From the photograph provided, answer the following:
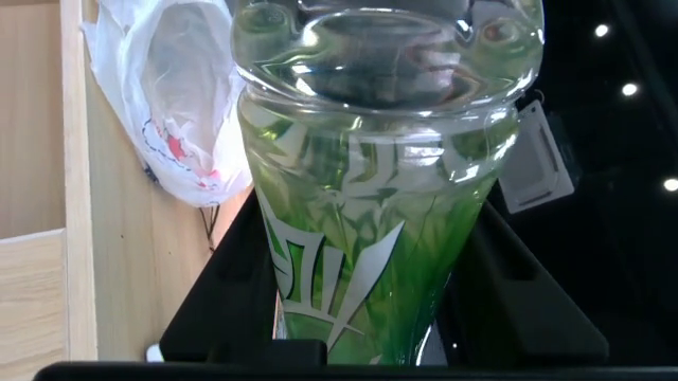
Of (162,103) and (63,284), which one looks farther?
(162,103)

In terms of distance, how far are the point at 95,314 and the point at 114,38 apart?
0.904 feet

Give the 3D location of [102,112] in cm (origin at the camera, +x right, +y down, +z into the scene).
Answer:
(-23.9, -7.8, 35.5)

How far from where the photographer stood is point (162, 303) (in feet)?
1.31

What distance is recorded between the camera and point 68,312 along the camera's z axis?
0.839ft

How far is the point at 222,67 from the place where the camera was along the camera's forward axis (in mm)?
577

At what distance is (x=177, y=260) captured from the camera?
19.09 inches

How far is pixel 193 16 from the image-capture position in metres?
0.52

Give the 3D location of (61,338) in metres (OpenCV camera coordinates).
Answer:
(-0.197, 0.107, 0.250)

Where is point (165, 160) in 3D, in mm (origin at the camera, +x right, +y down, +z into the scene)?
(-208, -36, 425)

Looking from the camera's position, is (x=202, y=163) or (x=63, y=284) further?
(x=202, y=163)

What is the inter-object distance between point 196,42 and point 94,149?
304 mm

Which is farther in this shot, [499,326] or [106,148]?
[106,148]

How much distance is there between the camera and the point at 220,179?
580 mm

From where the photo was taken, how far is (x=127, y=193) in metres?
0.38

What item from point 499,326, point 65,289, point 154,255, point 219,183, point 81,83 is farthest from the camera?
point 219,183

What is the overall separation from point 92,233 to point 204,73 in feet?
1.23

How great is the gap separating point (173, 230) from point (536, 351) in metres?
0.51

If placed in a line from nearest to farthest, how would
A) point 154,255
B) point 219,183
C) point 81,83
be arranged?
point 81,83
point 154,255
point 219,183

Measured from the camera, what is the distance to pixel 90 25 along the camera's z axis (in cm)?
33.9

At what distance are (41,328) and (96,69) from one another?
236mm

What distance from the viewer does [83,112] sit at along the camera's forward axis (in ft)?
1.05

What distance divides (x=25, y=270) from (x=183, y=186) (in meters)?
0.21
